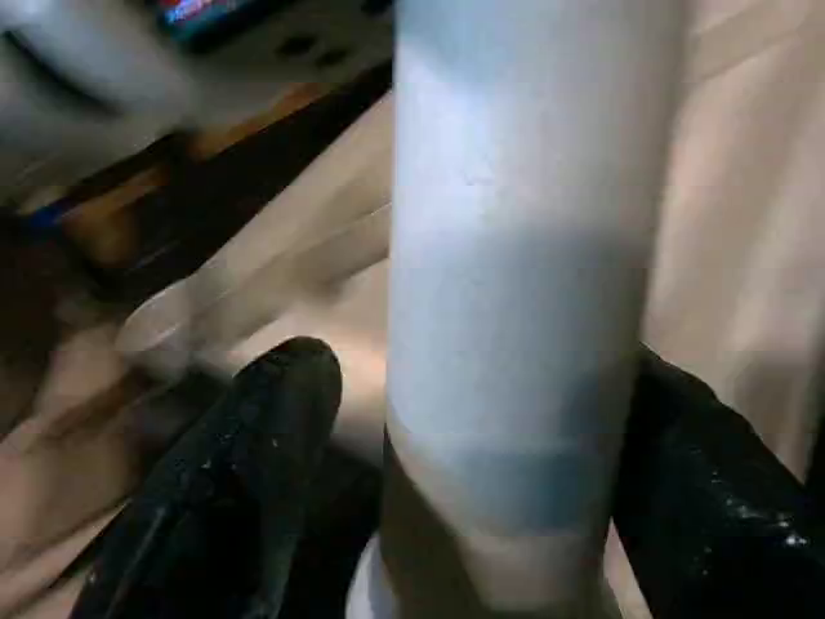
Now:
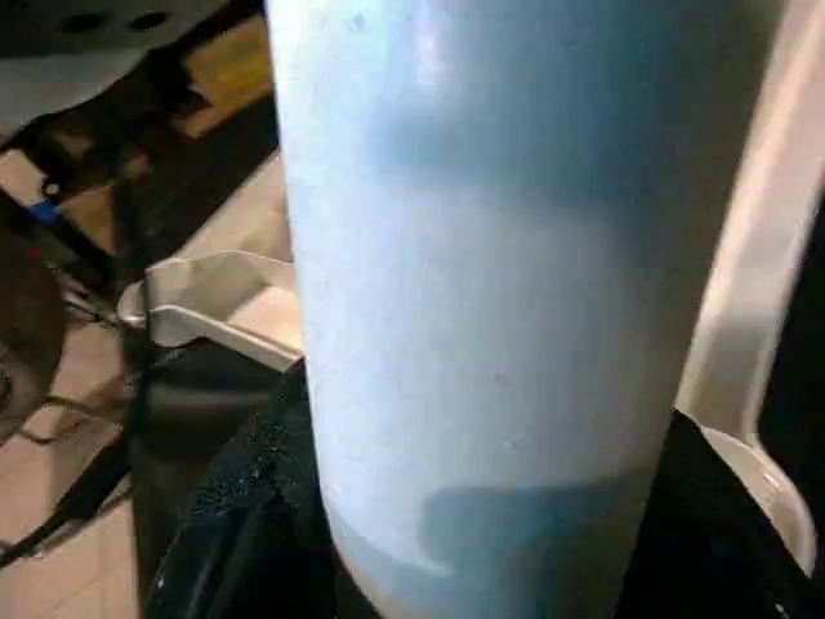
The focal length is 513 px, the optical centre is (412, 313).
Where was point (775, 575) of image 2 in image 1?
on the gripper
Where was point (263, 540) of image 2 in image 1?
on the gripper
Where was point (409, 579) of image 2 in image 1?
out of view
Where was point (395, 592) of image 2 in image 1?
out of view
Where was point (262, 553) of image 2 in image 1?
on the gripper
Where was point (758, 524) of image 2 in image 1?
on the gripper
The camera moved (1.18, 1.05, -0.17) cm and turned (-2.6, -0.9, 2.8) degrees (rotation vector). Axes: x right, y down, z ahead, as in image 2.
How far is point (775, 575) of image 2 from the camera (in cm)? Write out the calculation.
In image 1: it moves with the camera, so can't triangulate
Depth by eye ≈ 5.7 cm
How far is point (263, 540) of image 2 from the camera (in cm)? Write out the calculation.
In image 1: it moves with the camera, so can't triangulate
Depth by eye ≈ 6.1 cm
